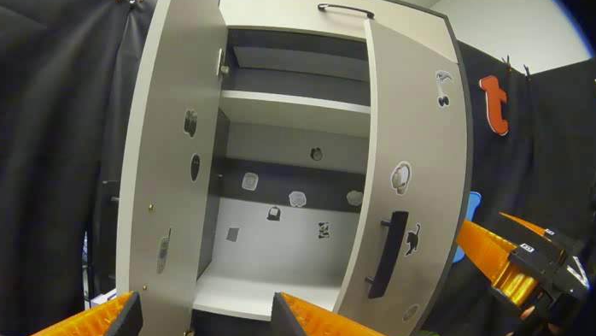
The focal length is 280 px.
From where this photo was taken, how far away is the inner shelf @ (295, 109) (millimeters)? 534 millimeters
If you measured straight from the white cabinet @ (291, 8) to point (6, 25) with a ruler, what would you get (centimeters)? 61.2 centimeters
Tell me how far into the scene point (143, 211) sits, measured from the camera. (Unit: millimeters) 196 millimeters
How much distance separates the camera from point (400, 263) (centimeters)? 33.9 centimeters
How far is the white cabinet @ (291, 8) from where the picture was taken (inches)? 18.9 inches
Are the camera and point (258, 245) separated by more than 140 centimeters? No
